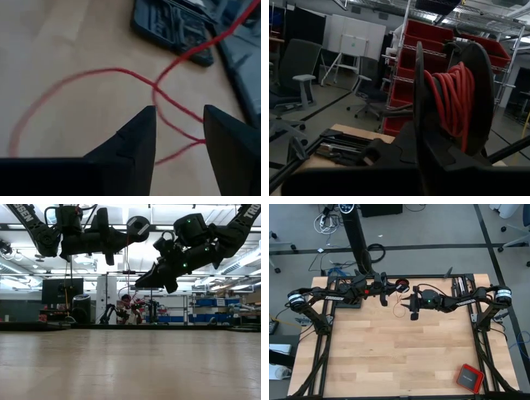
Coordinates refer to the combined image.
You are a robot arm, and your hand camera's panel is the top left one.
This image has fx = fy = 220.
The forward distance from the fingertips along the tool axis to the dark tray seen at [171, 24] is 359 mm.
